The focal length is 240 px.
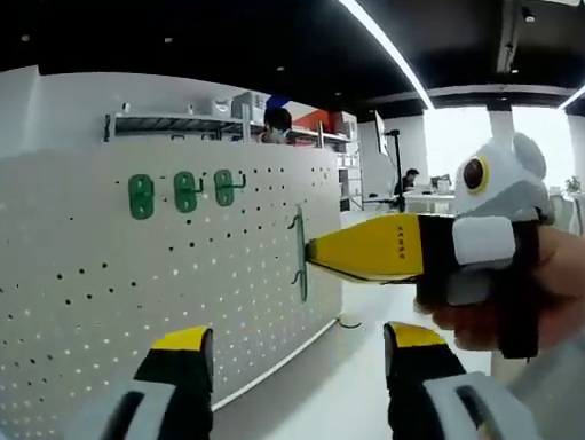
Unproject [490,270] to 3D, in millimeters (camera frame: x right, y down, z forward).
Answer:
(96, 25, 86)

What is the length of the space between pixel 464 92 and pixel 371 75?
2.112 metres

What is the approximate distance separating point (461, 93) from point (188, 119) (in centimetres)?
505.3

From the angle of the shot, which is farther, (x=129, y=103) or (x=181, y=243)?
(x=129, y=103)

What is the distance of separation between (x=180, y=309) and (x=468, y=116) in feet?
19.971

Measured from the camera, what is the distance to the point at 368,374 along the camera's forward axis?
0.333m

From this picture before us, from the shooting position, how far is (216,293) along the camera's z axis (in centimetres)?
28.0

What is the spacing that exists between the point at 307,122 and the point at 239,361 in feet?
14.444

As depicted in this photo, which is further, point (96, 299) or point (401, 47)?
point (401, 47)

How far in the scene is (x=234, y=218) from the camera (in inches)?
11.64

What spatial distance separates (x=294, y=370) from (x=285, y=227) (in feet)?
0.824

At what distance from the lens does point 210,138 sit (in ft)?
9.798

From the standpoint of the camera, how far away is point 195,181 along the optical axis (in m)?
0.252

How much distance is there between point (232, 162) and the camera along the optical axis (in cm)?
28.9

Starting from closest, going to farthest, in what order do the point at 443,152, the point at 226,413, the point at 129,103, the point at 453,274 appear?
the point at 453,274 → the point at 226,413 → the point at 129,103 → the point at 443,152

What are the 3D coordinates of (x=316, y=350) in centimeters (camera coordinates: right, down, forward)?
(4.5, 25.0, 41.7)

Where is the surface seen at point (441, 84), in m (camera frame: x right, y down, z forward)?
(2.994, -2.725, 3.635)

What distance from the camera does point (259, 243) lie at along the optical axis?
0.329m

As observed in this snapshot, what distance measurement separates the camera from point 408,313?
49.6 cm

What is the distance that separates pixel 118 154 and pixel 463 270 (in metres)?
0.274

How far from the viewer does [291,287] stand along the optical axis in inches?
15.28

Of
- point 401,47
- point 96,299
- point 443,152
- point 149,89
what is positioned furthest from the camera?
point 443,152

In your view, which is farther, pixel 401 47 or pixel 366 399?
pixel 401 47
